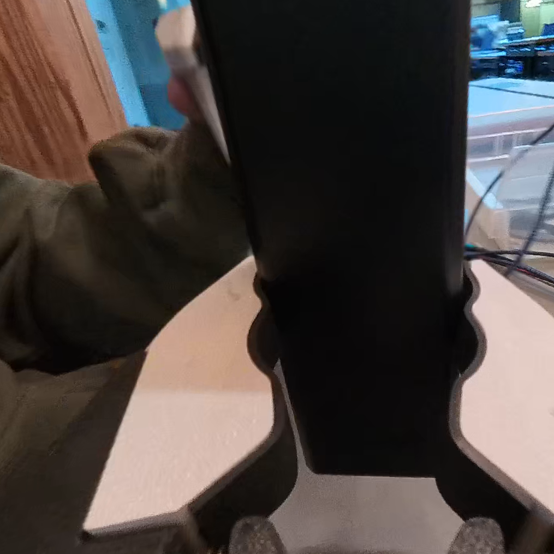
Need to know if the point at 432,335 is further from the camera than the point at 361,510.
No
How far away from the viewer does the point at 518,518 sit, in centimeters? Round it. Don't use digits.
Six centimetres
Find the distance between the point at 346,448 and the camera. Use centimeters. Round it. Don't use digits.
Thirteen centimetres
Let me know the depth of the point at 337,524. Use centimeters. Round it. Don't use digits.
Eighteen centimetres
How much distance separates the camera from the point at 504,389, in centimeters? Round it. Don't use digits.
Seven centimetres
Range to the point at 522,506, in centimeters? Round it. Don't use digits.
Six centimetres
